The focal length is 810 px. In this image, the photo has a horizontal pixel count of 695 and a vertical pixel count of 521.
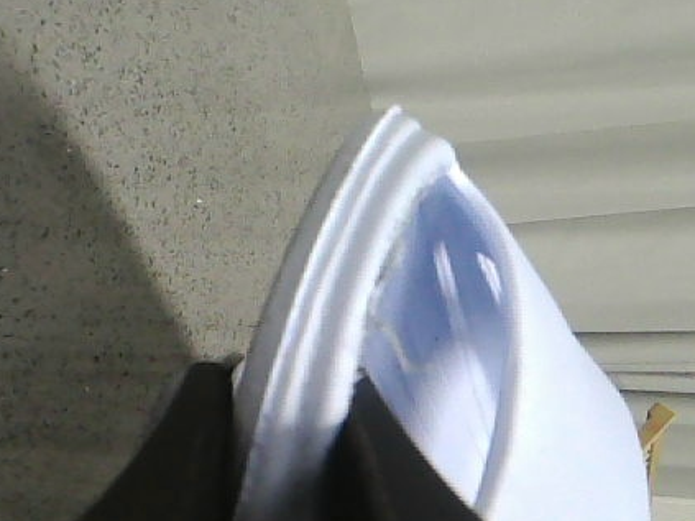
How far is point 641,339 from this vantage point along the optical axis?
3.295 ft

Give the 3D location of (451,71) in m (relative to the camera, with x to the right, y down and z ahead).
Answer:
(0.088, -0.161, 0.690)

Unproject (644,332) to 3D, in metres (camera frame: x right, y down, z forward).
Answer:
(0.343, 0.082, 0.991)

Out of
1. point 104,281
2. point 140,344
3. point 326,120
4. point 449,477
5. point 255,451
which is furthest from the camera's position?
point 326,120

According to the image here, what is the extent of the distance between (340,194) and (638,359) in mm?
1009

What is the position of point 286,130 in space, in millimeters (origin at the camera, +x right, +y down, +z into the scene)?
(-35, -75, 461)

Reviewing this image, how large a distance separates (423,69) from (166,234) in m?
0.437

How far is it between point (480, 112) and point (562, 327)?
1.853 ft

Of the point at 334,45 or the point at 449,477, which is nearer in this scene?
the point at 449,477

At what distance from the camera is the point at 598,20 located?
64.5 centimetres

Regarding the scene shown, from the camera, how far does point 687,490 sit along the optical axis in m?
1.290

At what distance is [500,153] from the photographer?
0.768m

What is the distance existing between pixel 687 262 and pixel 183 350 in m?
0.682

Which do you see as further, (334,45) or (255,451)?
(334,45)

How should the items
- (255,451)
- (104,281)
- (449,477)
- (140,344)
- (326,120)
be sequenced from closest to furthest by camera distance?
1. (255,451)
2. (449,477)
3. (104,281)
4. (140,344)
5. (326,120)

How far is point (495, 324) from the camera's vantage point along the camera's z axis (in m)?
0.153

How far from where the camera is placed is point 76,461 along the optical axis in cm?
24.5

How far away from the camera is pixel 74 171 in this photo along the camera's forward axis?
24.2 cm

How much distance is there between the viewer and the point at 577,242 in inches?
34.01

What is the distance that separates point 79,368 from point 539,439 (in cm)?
15.2

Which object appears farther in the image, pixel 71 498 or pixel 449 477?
pixel 71 498

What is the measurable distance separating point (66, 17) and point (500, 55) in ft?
1.626

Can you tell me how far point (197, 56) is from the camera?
335mm
